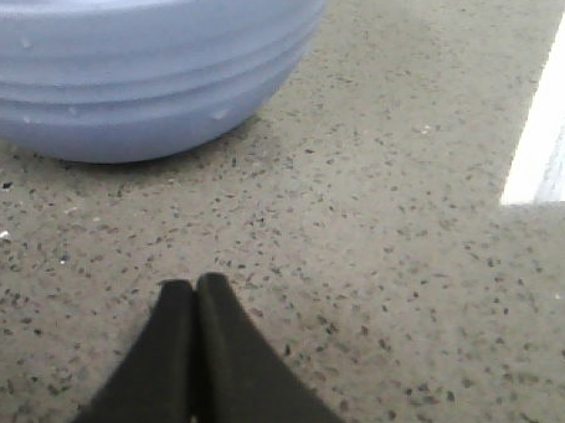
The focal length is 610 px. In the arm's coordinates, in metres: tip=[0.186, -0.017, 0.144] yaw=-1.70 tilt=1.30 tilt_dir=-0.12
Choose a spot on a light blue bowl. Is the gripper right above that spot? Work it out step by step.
Light blue bowl: pixel (107, 21)
Spot straight below the gripper: (209, 414)
Error right in the image ≈ -0.017 m
Error up in the image ≈ 0.048 m
Image right, in the arm's axes = (cos(yaw), sin(yaw)) = (cos(-1.70), sin(-1.70)) = (-0.129, -0.992)
Image up, in the arm's axes = (-sin(yaw), cos(yaw)) = (0.992, -0.129)
Move = error right × image right + error up × image up = -0.017 × (-0.129, -0.992) + 0.048 × (0.992, -0.129) = (0.050, 0.011) m
New position = tip + move = (0.186, -0.017) + (0.050, 0.011) = (0.236, -0.006) m
Length of the move = √(0.050² + 0.011²) = 0.051 m
Lined up (within 0.02 m)? 0.051 ≥ 0.02, so no
